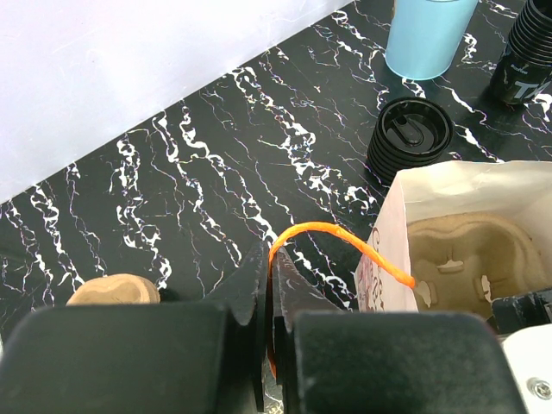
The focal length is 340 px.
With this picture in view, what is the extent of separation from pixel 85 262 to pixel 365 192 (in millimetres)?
421

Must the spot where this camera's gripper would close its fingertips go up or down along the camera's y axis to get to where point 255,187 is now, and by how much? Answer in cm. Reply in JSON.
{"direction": "up", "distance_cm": 5.3}

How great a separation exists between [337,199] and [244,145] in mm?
173

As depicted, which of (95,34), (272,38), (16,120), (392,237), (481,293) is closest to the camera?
(392,237)

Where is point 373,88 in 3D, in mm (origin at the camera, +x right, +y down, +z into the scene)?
(157, -197, 542)

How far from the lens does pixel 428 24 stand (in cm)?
45.0

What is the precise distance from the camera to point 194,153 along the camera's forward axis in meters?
0.542

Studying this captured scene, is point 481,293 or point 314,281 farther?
point 481,293

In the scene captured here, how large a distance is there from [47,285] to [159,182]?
0.723ft

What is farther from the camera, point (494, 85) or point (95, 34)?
point (494, 85)

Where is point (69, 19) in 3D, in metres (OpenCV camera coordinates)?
(-0.253, -0.232, 0.405)

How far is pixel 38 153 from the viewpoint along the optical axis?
20.52 inches

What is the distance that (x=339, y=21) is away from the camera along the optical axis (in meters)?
0.609

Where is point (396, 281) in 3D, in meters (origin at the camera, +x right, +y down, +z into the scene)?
(0.070, 0.042, 0.197)

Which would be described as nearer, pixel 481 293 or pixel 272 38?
pixel 481 293

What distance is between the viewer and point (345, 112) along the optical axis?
0.532m

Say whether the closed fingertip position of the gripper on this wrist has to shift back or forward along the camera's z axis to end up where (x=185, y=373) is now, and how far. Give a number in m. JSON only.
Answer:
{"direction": "back", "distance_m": 0.113}

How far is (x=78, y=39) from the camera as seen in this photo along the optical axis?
0.428 m

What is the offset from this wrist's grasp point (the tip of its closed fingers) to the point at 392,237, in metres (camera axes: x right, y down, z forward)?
(0.071, -0.003, 0.052)

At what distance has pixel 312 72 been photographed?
573 mm

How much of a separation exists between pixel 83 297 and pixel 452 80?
61.1 centimetres

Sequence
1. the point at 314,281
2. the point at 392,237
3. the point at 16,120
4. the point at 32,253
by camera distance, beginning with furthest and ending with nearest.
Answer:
the point at 32,253 → the point at 16,120 → the point at 392,237 → the point at 314,281

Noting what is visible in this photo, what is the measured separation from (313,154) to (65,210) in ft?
1.328

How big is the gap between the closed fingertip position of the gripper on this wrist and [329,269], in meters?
0.307

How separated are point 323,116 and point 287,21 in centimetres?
19.6

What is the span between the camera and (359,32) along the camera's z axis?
0.593 m

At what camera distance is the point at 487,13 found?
0.570 metres
